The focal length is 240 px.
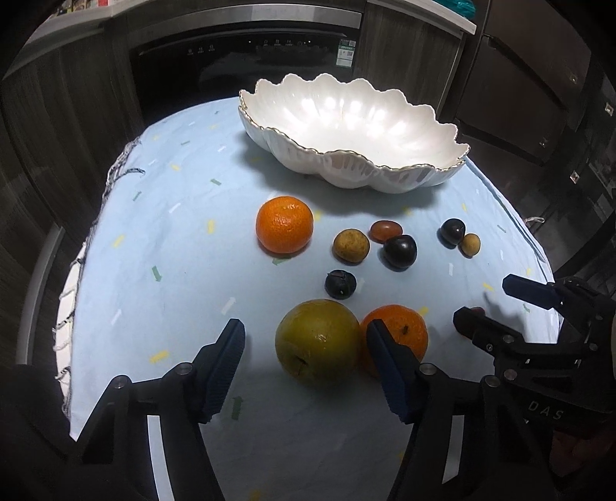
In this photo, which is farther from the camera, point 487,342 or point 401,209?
point 401,209

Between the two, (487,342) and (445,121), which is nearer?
(487,342)

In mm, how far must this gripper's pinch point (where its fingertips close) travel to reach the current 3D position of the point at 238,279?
66

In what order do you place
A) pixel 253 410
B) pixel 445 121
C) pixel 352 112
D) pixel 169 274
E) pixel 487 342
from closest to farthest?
pixel 487 342
pixel 253 410
pixel 169 274
pixel 352 112
pixel 445 121

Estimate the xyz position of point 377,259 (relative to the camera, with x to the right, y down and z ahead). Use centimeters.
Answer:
(6.0, -0.3, 19.0)

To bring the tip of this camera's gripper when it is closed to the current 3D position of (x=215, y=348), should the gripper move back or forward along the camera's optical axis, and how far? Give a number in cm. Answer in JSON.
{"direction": "back", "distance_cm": 4.1}

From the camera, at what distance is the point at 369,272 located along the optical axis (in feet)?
0.60

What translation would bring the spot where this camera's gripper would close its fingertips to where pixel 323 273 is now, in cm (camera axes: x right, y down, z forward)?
(1.5, -2.7, 4.9)

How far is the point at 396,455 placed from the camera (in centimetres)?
10.5

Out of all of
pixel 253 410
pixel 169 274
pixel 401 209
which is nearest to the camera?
pixel 253 410

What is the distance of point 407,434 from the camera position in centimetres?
11.3

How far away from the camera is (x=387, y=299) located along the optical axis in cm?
17.0

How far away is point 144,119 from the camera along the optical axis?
1.538 feet

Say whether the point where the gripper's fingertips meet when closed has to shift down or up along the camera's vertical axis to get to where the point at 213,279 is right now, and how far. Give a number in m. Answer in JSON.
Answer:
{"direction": "up", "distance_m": 0.022}

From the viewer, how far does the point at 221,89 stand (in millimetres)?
471

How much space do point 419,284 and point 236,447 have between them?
0.18 meters

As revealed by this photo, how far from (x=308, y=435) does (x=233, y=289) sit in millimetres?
111

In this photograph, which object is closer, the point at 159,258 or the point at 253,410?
the point at 253,410

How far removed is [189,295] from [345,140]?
0.27m

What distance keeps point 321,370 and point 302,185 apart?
0.600 feet

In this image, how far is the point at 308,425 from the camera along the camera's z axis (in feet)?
0.38

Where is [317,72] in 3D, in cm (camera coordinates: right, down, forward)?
(3.4, -49.4, 47.1)

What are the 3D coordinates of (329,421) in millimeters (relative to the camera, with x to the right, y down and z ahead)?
(15, 96, 119)

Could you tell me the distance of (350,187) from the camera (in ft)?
0.67

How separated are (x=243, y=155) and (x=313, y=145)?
0.09m

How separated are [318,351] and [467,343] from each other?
0.442 ft

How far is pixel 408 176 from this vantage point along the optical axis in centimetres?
17.1
